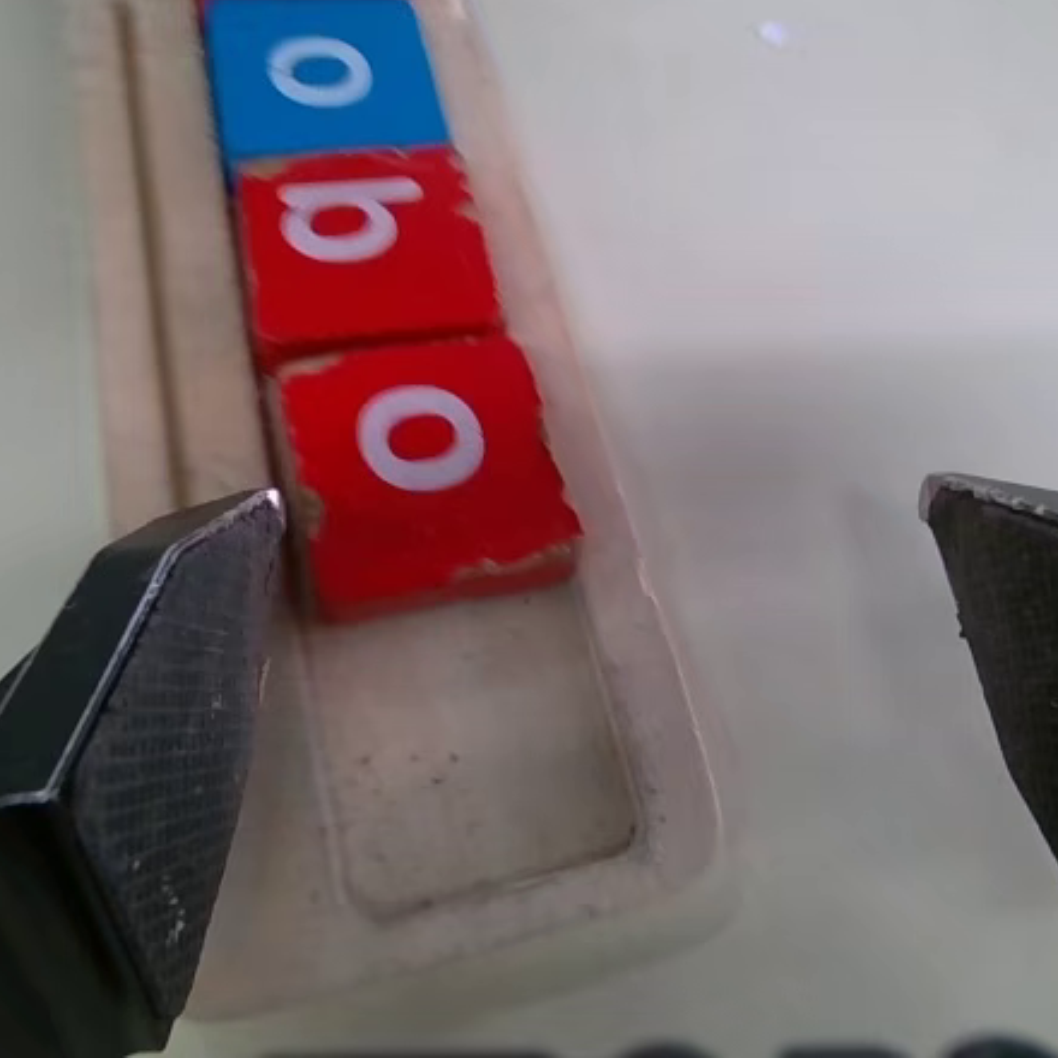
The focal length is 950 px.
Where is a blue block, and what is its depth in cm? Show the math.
Location: (316, 73)
Edges: (213, 84), (426, 58)
Size in pixels = √((426 - 213)² + (84 - 58)²) = 215 px
Physical size ≈ 3.1 cm
Depth = focal length × physical size / size in pixels = 950 × 3.1 / 215 = 13.7 cm
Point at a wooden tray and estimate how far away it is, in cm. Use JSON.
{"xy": [482, 775], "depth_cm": 10.2}
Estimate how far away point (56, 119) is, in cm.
13.5
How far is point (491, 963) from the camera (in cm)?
9.5
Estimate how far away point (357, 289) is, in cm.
11.9
